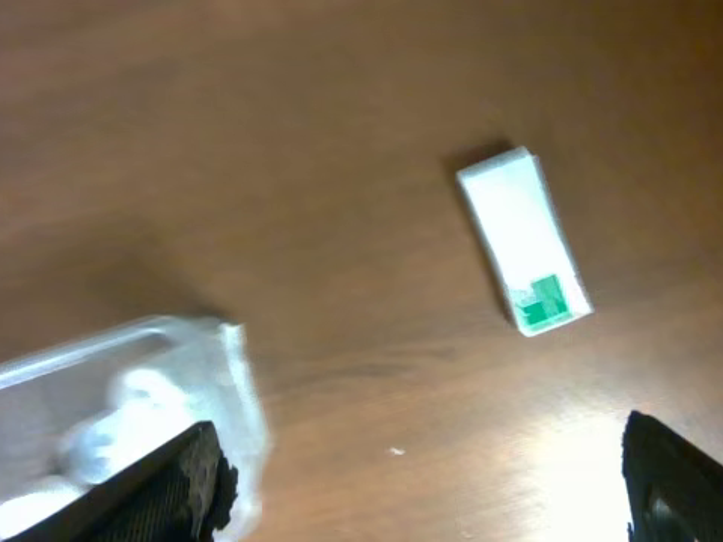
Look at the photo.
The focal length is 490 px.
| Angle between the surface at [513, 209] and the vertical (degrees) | 87 degrees |
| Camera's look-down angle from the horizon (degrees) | 87 degrees |
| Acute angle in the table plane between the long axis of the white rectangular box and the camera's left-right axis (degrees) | 68 degrees |
